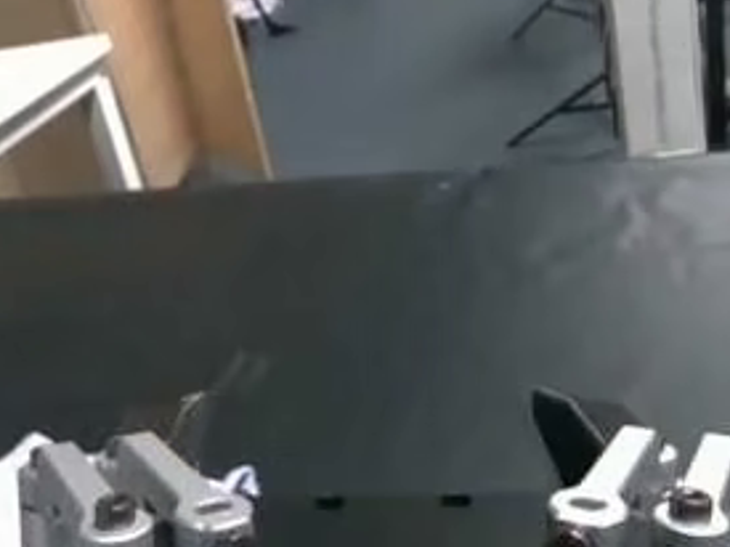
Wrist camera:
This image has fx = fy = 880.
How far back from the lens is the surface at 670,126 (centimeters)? 129.1
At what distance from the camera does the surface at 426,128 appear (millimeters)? 2792
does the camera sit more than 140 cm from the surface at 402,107 Yes.
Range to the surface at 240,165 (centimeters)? 249.2
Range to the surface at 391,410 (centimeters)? 45.0
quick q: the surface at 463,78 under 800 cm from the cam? Yes.
